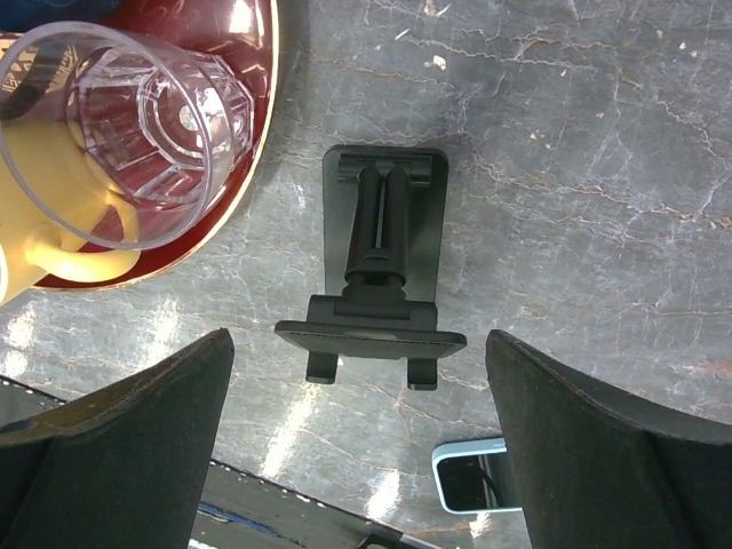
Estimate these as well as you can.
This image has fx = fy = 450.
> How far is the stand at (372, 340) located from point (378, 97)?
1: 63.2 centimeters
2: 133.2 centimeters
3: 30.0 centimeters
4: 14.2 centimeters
4
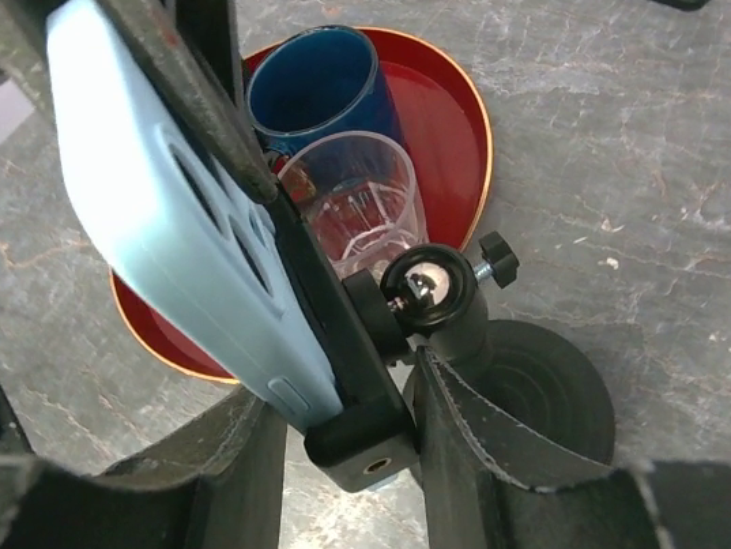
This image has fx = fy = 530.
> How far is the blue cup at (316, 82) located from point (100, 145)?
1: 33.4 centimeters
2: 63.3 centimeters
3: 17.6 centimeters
1
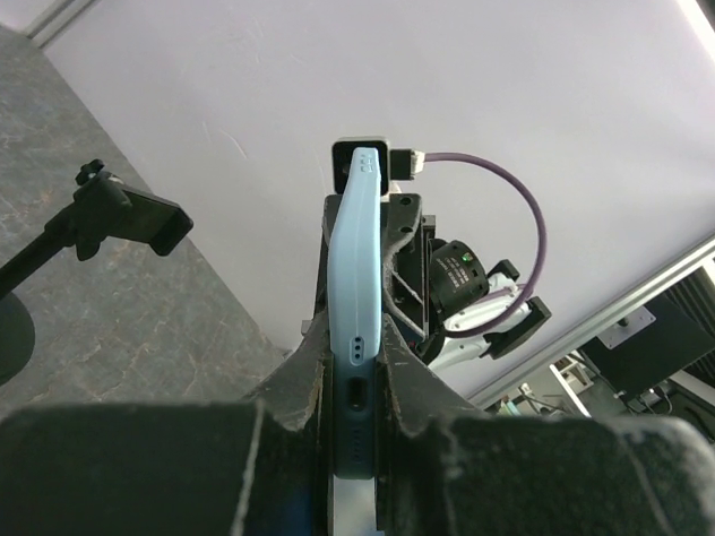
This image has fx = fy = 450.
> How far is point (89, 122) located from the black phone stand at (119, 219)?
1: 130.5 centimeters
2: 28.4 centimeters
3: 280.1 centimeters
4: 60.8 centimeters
4
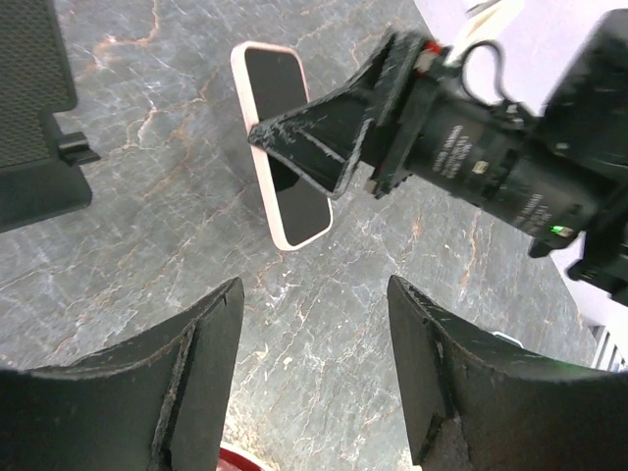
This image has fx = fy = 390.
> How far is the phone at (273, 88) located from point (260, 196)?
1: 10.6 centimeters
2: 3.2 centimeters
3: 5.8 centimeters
1
